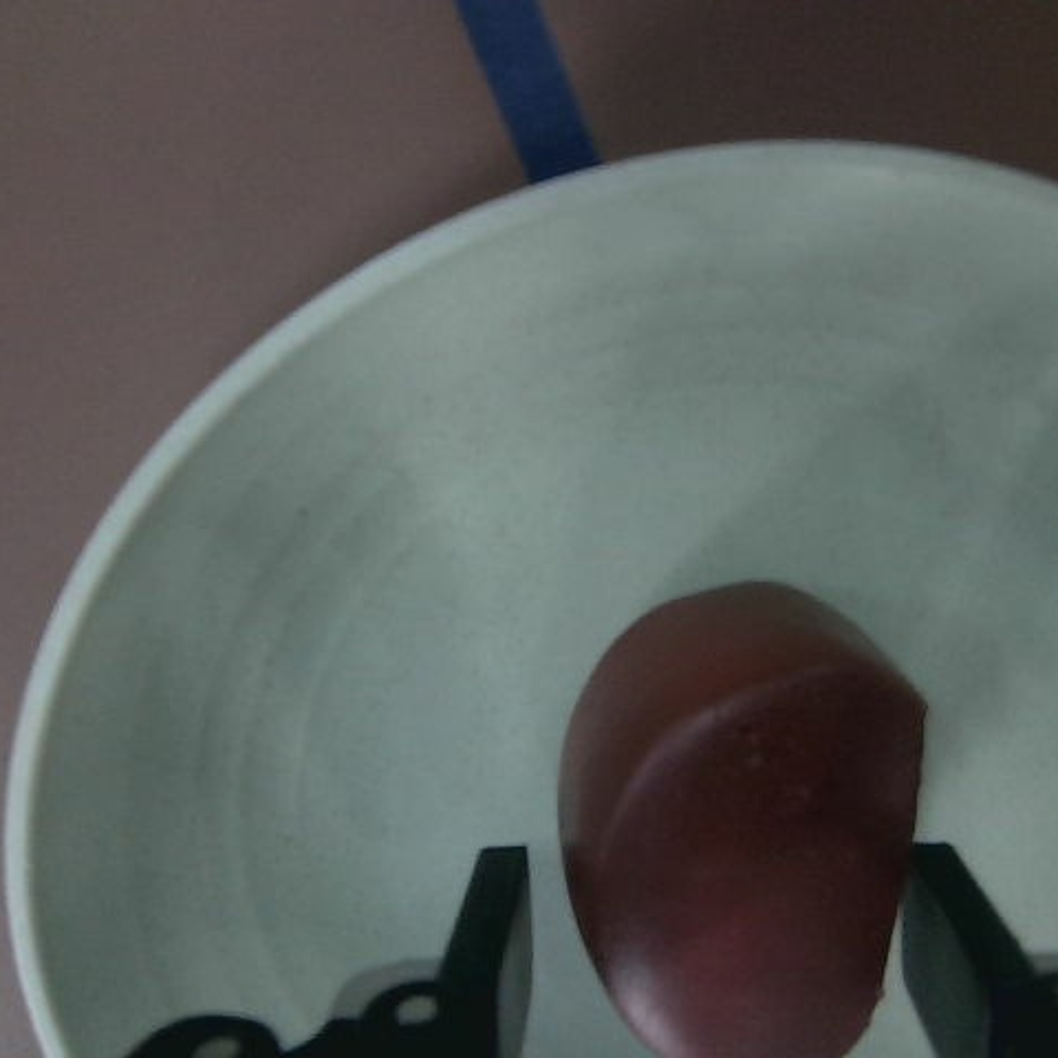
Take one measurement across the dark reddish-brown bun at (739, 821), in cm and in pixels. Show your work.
Physical size ≈ 4.5 cm
Opposite edges: (560, 807), (911, 836)
Size in the image = √((911 − 560)² + (836 − 807)²) = 352 px
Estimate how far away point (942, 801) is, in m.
0.16
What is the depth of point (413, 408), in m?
0.13
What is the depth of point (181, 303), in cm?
13.4
